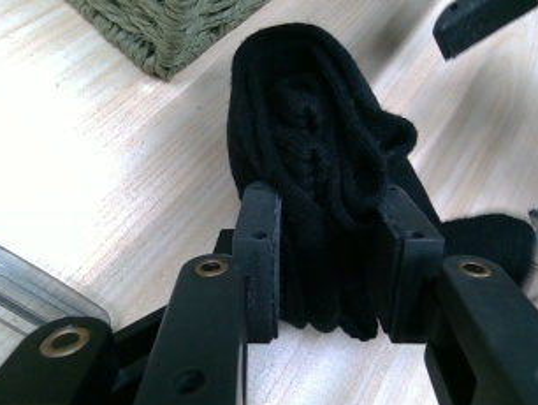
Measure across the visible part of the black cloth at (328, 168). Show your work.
True size ≈ 6.7 cm
Edges: (281, 25), (365, 276)
Size in the image = √((365 - 281)² + (276 - 25)²) = 265 px
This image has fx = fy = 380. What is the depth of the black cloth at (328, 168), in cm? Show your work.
Distance from the camera = focal length × true size / size in the image = 380 × 6.7 / 265 = 9.6 cm
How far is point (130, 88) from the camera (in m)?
0.139
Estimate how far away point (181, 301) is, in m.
0.065
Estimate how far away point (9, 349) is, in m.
0.104
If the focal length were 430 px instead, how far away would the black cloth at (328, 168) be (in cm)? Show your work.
Distance from the camera = focal length × true size / size in the image = 430 × 6.7 / 265 = 10.9 cm
